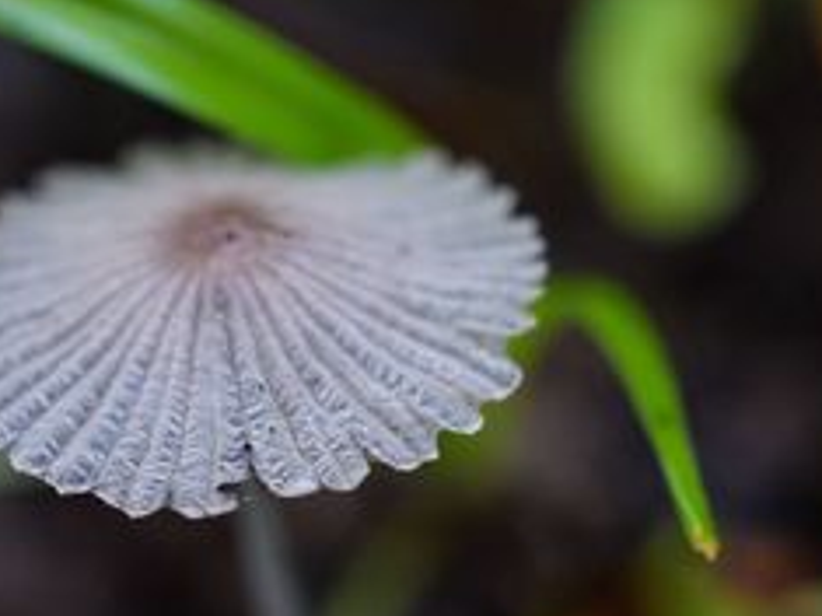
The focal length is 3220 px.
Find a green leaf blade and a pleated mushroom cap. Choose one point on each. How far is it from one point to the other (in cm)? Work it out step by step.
Green leaf blade: at (641, 390), depth ≈ 10.4 cm
Pleated mushroom cap: at (232, 320), depth ≈ 9.9 cm
Gap across the image ≈ 1.3 cm
Depth gap = 10.4 - 9.9 = 0.5 cm
Distance = √(gap across the image² + depth gap²) = √(1.3² + 0.5²) = 1.4 cm
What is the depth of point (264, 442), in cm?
9.7
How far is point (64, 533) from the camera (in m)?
0.139
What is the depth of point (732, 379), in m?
0.139
